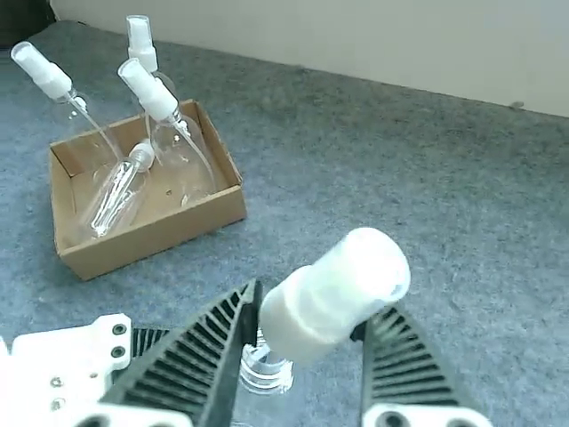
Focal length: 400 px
- Camera distance of point <92, 186>?
- Maybe 41.5 centimetres.
- depth of point <302, 119>
- Close to 46.4 centimetres.
- Which is more close to camera, point <162, 395> or point <71, 295>?
- It looks like point <162, 395> is nearer.
- Which is farther from the spot the photo was taken from, point <302, 262> or point <261, 189>?
- Point <261, 189>.
- Tell me the distance between point <451, 211> and point <92, 186>.
- It's about 35.5 centimetres.
- How far are point <261, 189> and point <302, 119> from each other?
- Best guess: 11.6 centimetres.
- Guess how far point <451, 211> is from the lens.
- Around 36.5 centimetres.
